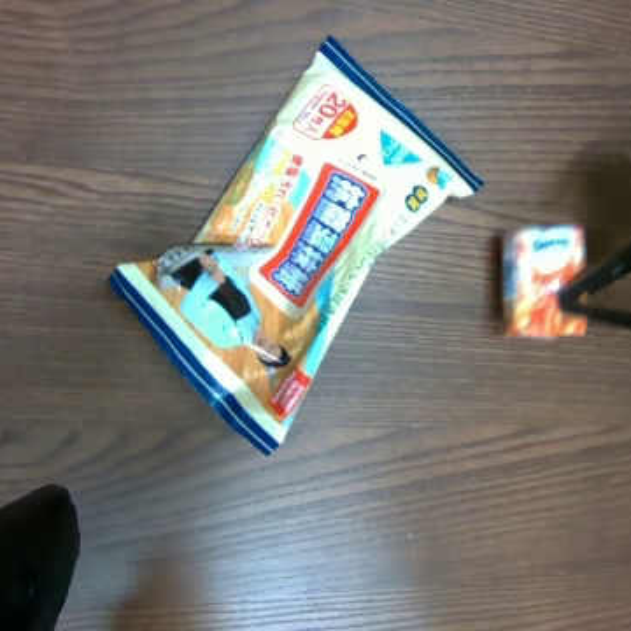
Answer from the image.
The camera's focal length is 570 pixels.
### how much do we shift the wrist sideways to center the fingers on the bag located at column 293, row 246
A rough figure will do.
left by 43 mm

### Forward distance along the gripper's pointing direction, fingertips to the bag located at column 293, row 246? A rough figure will do.
262 mm

